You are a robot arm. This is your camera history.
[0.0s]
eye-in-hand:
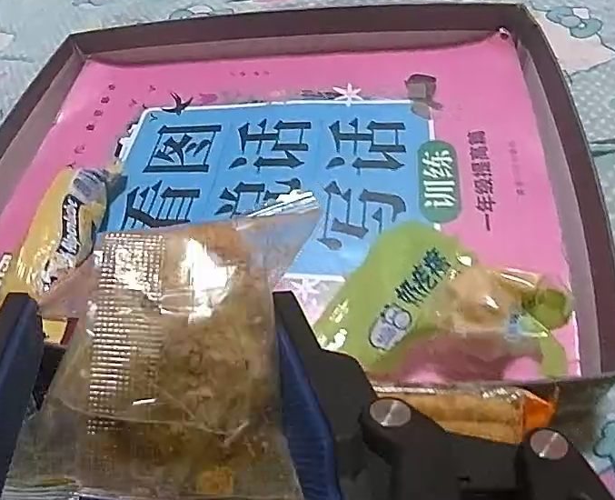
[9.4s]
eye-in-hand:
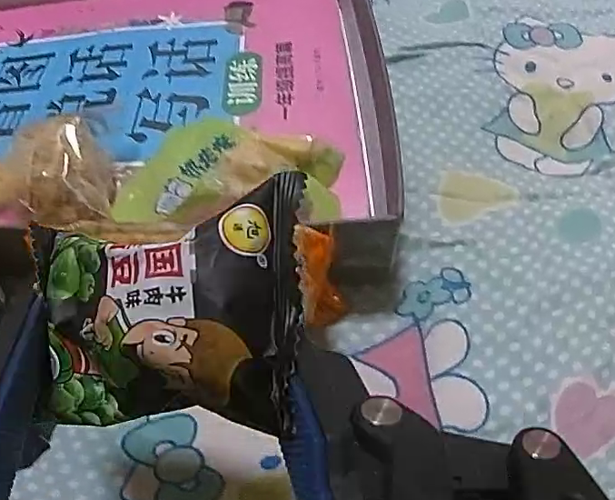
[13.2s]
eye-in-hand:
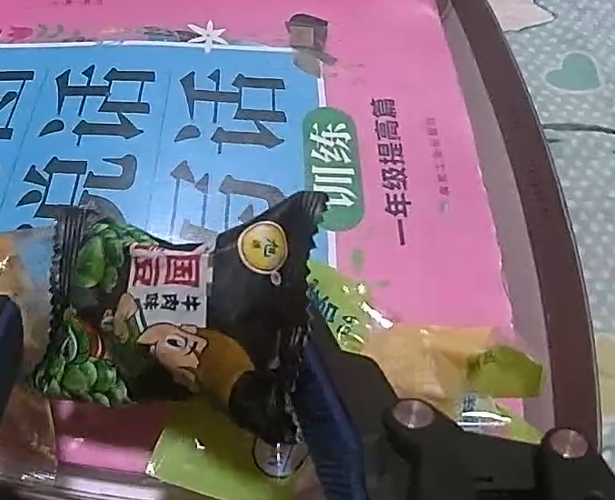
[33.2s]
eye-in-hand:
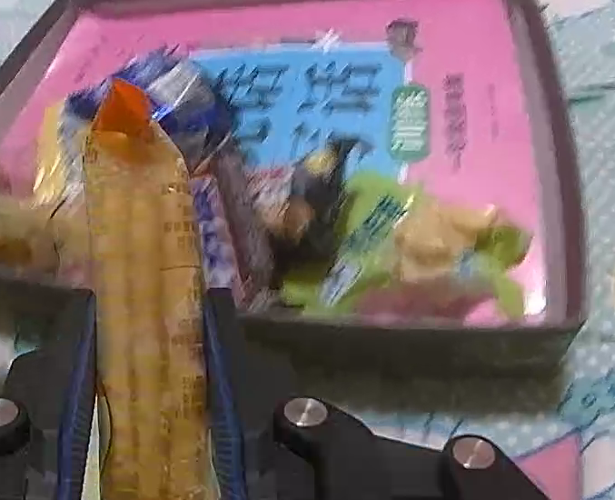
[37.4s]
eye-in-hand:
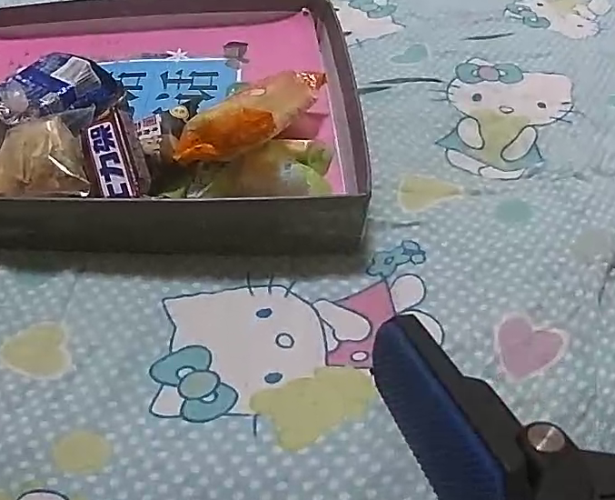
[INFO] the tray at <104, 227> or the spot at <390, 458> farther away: tray at <104, 227>
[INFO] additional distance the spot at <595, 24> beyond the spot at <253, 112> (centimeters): 17.1
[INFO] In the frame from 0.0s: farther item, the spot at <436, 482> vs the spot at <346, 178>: spot at <346, 178>
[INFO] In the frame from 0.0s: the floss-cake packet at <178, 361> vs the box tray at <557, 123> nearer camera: floss-cake packet
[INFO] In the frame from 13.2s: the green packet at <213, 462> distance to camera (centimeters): 12.3
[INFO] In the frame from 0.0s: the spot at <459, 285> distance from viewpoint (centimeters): 19.3
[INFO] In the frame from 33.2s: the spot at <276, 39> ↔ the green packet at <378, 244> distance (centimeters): 16.4
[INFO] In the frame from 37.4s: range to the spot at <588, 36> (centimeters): 40.5
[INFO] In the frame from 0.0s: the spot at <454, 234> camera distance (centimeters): 23.8
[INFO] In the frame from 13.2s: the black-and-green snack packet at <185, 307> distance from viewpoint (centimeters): 11.2
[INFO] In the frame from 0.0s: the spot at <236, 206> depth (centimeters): 26.2
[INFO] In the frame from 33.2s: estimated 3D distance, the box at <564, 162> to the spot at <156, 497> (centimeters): 17.7
